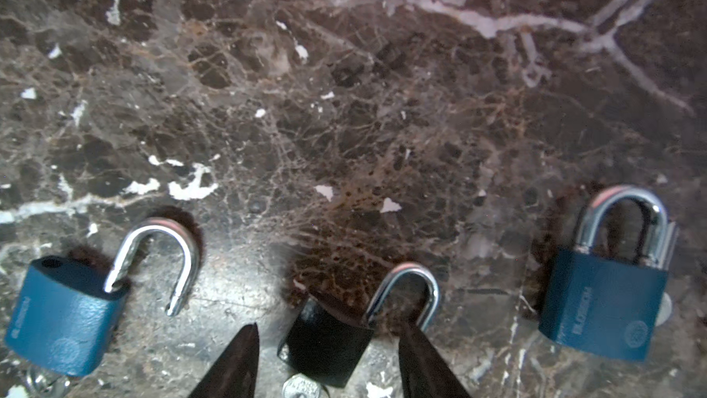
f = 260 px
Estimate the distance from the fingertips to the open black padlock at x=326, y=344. 1.1 cm
